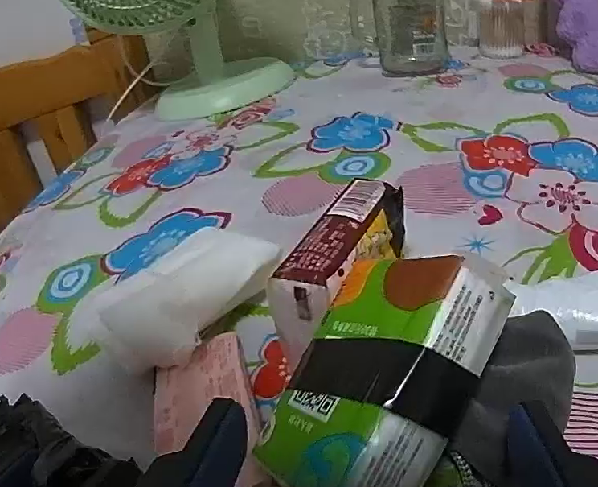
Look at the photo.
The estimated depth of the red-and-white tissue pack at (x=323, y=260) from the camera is 16.7 centimetres.
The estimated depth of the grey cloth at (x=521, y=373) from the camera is 12.7 centimetres.
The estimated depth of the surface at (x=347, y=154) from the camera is 35.9 centimetres.
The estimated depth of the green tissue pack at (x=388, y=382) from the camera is 11.3 centimetres.
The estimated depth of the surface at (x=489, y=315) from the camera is 11.9 centimetres.
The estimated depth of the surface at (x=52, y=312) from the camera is 27.5 centimetres.
